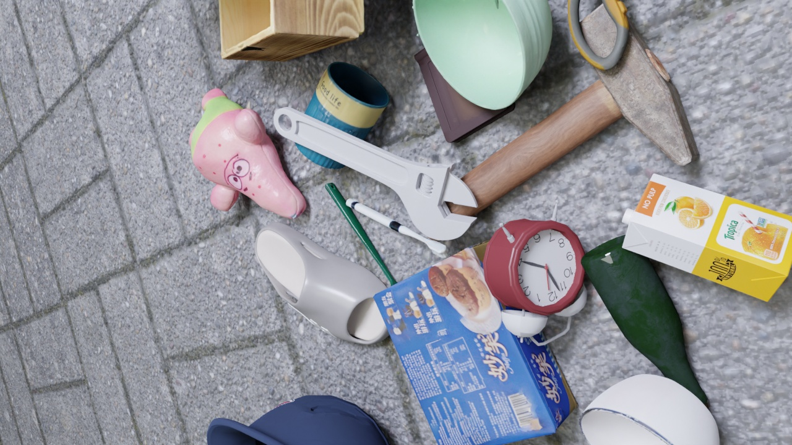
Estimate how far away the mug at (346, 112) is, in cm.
70.9
